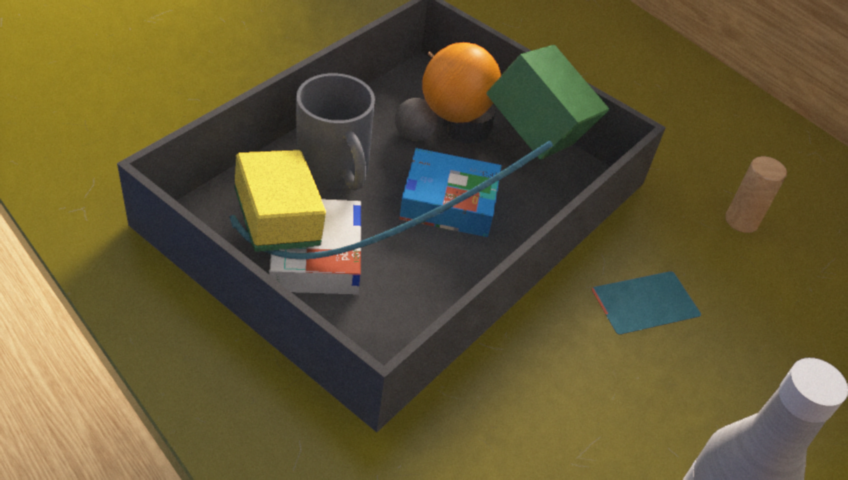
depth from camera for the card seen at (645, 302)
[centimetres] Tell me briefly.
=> 82.1 cm or so.
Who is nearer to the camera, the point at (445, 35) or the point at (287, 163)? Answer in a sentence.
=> The point at (287, 163) is nearer.
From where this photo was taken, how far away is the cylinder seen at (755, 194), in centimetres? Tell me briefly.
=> Roughly 86.2 cm.
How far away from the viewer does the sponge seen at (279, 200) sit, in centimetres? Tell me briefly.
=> 75.2 cm, roughly.
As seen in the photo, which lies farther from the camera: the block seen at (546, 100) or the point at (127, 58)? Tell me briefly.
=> the point at (127, 58)
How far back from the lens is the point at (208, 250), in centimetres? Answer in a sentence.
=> That's 73.1 cm.
